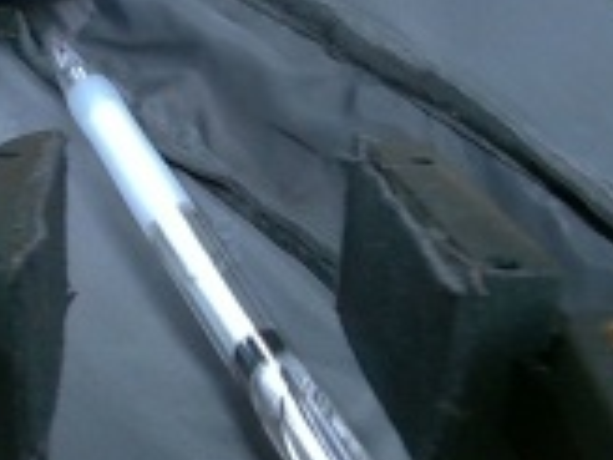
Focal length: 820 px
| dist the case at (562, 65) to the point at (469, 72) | 2.6 cm |
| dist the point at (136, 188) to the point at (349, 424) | 6.2 cm |
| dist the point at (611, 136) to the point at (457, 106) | 3.0 cm |
